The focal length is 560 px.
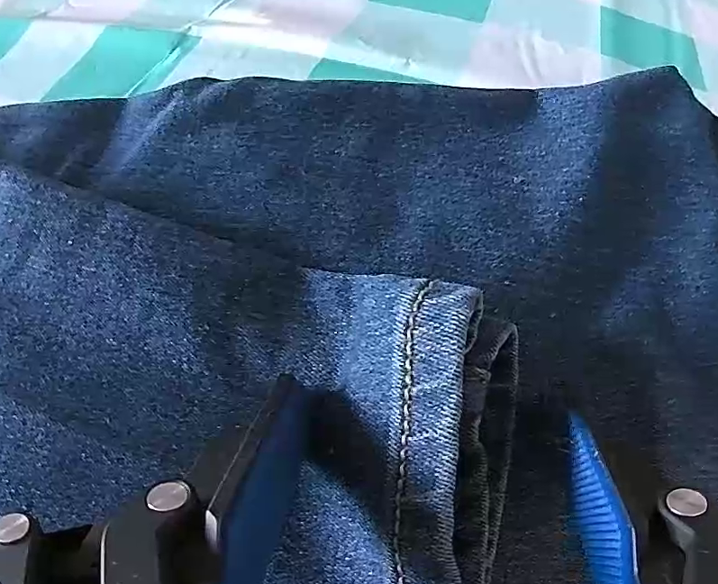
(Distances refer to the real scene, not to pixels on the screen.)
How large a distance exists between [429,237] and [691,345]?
0.257 ft

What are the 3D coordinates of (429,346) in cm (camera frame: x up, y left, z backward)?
(-1.1, -1.4, -10.9)

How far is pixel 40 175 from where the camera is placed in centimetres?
14.8

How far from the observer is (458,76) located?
21.0cm

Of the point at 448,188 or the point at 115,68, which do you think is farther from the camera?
the point at 115,68

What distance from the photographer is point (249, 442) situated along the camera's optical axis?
0.306 feet

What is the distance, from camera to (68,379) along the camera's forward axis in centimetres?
12.5

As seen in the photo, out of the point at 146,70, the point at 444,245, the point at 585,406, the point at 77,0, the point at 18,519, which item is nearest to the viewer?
the point at 18,519

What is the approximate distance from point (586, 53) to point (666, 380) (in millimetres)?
168

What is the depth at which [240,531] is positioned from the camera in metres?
0.078

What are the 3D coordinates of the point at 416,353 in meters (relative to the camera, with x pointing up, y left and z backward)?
(-0.012, -0.011, -0.109)

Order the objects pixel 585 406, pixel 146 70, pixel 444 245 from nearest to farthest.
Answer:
pixel 585 406 → pixel 444 245 → pixel 146 70

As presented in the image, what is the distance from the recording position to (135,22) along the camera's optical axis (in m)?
0.235

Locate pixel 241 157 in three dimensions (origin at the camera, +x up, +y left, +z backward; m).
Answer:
(0.039, 0.035, -0.160)

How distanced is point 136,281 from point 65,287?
23 mm

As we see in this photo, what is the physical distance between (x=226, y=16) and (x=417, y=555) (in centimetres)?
23.6

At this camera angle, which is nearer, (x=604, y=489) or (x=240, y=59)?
(x=604, y=489)

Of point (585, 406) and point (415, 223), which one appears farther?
point (415, 223)

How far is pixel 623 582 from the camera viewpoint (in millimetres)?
63

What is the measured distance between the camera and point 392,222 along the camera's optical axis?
150 mm

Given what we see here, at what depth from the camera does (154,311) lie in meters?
0.131

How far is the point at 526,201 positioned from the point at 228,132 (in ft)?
0.303

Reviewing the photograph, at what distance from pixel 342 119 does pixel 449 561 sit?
0.424 feet
